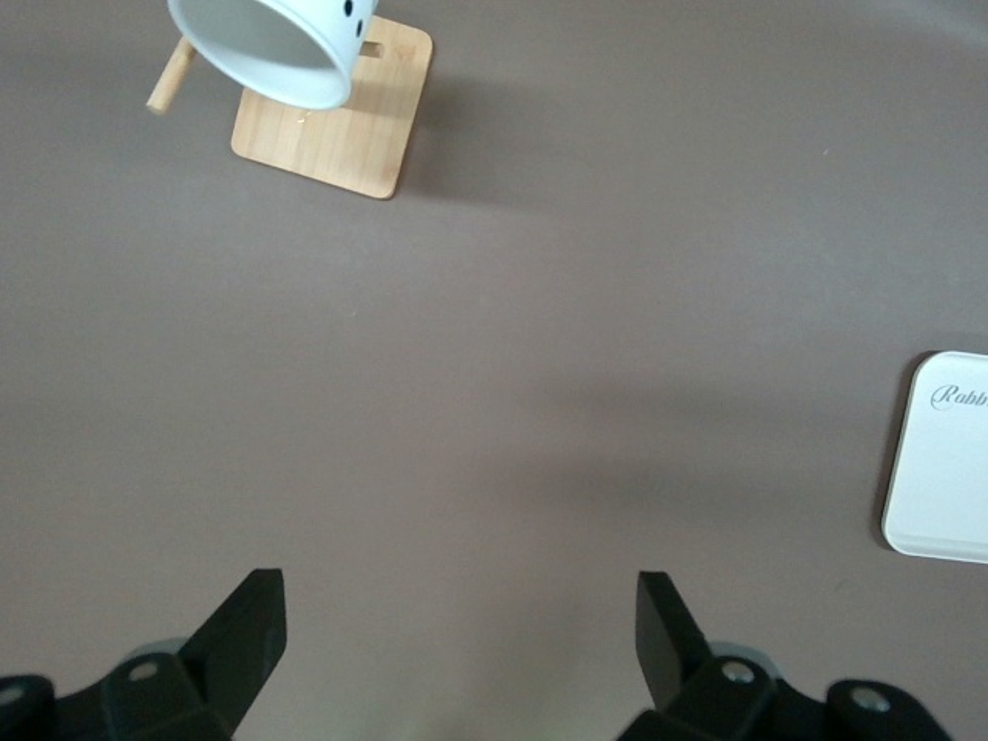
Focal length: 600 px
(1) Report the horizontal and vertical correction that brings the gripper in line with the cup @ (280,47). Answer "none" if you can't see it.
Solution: left: 11.8 centimetres / up: 23.8 centimetres
